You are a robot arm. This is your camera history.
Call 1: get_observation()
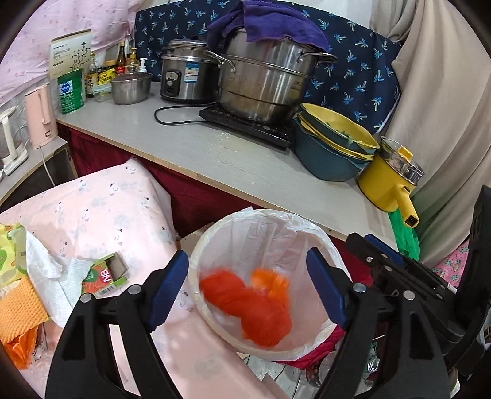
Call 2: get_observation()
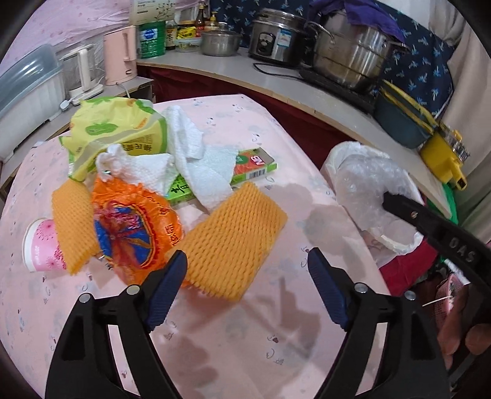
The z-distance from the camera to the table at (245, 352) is 13.3 cm.
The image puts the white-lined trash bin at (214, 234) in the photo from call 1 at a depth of 29.0 cm.
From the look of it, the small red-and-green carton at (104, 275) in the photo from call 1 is 18.6 cm from the camera.
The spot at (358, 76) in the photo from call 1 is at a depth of 52.6 cm.
